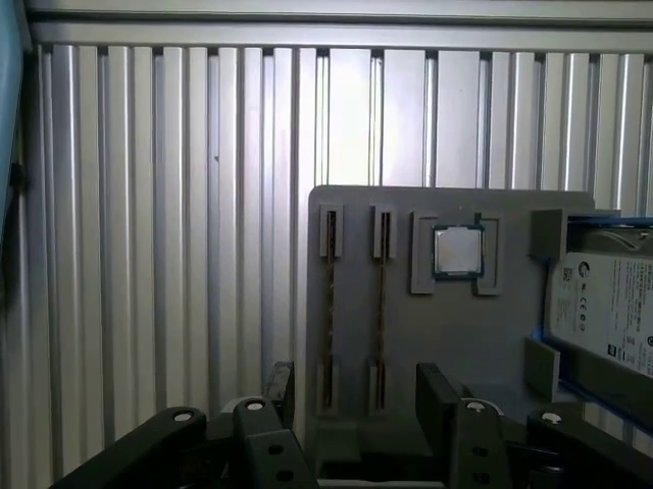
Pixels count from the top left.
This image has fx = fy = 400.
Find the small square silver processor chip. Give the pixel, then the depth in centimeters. (457, 250), 27.7 cm
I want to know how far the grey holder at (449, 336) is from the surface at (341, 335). 7.8 cm
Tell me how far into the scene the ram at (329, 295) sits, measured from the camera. 28.9 cm
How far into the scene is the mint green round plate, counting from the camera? not in view
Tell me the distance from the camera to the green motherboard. green motherboard not found
